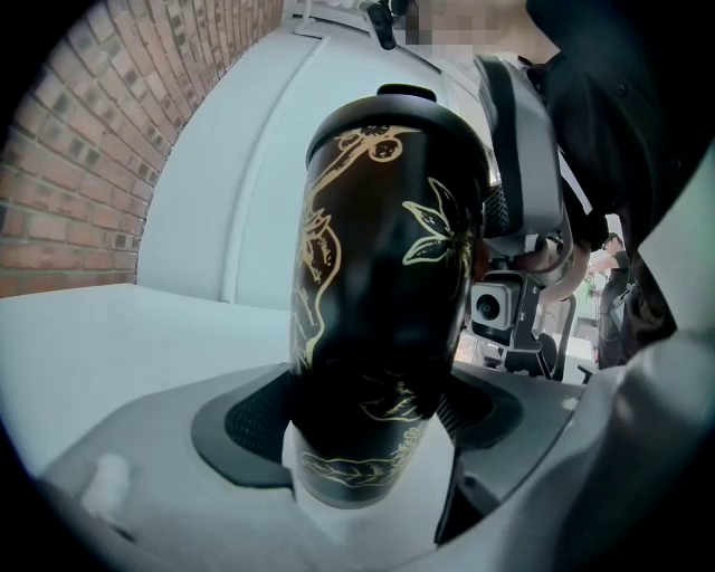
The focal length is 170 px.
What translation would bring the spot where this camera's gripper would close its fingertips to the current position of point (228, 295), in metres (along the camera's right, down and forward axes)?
(-0.409, -0.016, 0.330)

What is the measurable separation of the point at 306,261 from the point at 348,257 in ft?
0.073

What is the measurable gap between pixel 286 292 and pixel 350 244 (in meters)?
0.510

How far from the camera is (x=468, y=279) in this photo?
74mm

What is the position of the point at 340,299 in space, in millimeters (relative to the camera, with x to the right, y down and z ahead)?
(-8, 7, 67)

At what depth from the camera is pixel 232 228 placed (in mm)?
435

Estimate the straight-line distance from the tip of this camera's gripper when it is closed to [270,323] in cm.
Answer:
33.3

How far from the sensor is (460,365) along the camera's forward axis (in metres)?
0.092

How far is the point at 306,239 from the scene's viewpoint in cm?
7.6

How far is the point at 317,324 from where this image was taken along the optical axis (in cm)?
7.2

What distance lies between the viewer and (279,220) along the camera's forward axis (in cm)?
49.4

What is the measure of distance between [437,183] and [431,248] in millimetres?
28

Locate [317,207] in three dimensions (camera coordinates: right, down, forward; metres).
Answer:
(-0.019, -0.035, 0.071)

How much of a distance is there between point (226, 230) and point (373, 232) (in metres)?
0.575

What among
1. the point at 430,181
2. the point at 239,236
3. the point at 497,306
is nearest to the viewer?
the point at 430,181

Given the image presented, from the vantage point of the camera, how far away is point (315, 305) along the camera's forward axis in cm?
7.2

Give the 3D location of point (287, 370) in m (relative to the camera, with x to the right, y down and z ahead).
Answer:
(-0.044, 0.054, 0.092)

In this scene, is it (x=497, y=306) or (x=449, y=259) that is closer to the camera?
(x=449, y=259)

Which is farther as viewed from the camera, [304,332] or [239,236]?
[239,236]

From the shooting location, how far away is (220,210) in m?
0.419

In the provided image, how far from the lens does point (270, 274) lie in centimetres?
49.7

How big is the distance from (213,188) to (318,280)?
25.26 inches

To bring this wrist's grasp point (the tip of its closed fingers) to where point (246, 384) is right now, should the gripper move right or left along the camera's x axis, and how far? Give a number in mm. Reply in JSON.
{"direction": "left", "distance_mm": 65}

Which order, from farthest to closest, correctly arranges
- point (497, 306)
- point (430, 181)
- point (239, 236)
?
1. point (239, 236)
2. point (497, 306)
3. point (430, 181)

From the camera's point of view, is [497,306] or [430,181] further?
[497,306]

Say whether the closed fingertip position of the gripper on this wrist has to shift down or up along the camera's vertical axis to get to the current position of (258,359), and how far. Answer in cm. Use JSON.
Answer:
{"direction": "down", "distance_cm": 6.5}
